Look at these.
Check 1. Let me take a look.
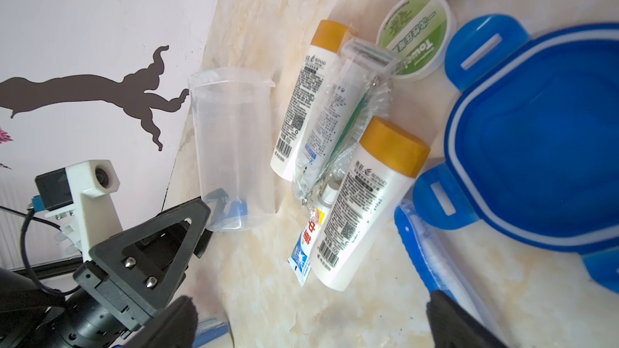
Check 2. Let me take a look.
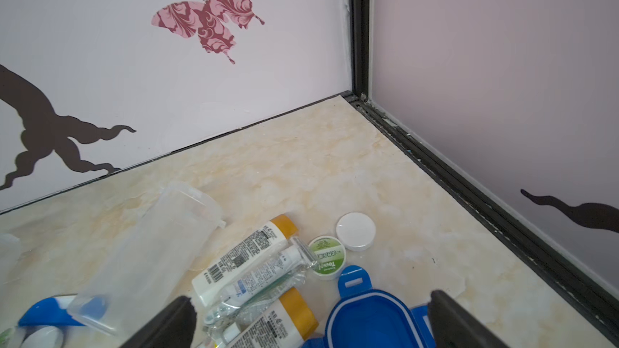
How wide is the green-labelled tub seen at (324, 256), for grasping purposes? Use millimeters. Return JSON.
{"answer_mm": 32}
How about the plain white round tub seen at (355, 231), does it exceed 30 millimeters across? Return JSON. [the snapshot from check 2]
{"answer": true}
